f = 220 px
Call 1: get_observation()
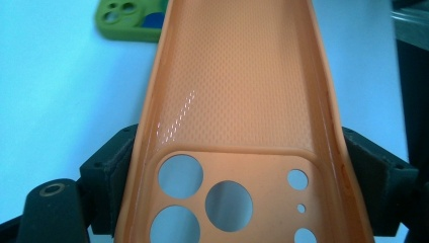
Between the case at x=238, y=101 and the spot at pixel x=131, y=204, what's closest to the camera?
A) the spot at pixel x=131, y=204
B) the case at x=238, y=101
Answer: A
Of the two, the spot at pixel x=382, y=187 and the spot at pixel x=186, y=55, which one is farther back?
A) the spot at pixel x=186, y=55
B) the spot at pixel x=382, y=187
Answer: A
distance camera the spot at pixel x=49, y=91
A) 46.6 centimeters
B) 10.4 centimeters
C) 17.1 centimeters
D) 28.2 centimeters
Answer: C
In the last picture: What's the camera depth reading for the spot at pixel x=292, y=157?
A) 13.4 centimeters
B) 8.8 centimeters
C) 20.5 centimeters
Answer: B
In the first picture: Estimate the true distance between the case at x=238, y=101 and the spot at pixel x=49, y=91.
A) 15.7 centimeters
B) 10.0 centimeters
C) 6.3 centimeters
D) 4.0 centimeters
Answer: A
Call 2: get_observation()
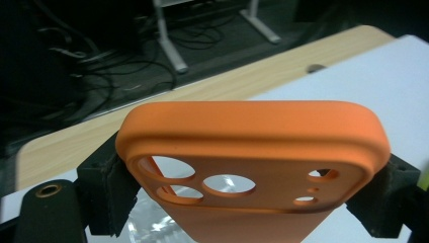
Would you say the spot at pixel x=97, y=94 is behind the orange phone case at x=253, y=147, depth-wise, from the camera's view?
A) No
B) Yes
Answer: B
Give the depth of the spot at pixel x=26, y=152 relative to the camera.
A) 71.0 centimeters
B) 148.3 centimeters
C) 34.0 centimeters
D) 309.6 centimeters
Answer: C
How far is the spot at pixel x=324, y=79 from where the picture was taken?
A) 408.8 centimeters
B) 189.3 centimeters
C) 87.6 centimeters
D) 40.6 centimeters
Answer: D
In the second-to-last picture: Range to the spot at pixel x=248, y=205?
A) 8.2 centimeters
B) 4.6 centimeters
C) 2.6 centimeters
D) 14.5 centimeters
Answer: D
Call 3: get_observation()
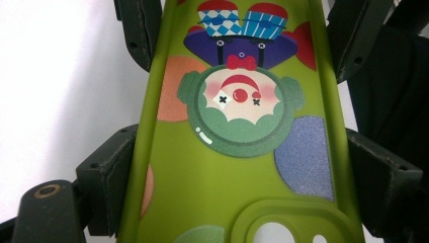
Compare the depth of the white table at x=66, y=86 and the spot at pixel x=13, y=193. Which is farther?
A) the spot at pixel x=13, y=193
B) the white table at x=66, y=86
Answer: B
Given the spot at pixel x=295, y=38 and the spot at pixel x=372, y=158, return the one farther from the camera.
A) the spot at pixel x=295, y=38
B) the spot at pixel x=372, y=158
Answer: A
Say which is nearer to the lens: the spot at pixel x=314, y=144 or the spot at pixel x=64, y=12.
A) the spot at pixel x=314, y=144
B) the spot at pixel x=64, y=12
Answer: A
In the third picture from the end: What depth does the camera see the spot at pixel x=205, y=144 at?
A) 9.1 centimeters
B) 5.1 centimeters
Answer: A
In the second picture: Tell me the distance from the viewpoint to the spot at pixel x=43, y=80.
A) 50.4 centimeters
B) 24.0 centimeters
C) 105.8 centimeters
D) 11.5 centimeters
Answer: C
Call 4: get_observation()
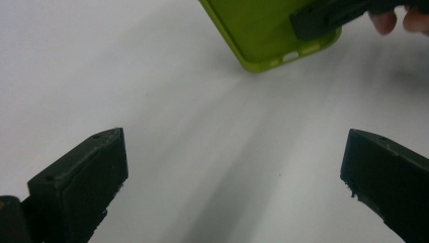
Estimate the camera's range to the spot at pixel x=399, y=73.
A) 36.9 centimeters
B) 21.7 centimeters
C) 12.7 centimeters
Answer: B
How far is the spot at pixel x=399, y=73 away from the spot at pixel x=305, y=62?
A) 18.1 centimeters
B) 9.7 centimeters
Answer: B
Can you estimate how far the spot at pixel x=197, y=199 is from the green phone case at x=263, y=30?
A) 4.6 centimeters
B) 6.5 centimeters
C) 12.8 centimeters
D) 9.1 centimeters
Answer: C
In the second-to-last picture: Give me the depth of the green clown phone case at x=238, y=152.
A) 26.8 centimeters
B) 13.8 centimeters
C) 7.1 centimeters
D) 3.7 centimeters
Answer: C
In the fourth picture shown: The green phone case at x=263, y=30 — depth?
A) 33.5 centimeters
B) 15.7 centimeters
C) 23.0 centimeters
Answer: B
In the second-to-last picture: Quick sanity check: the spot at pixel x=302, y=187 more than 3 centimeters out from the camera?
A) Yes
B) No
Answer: A
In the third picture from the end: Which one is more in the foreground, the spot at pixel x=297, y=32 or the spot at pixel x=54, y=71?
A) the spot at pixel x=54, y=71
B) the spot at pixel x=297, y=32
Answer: A
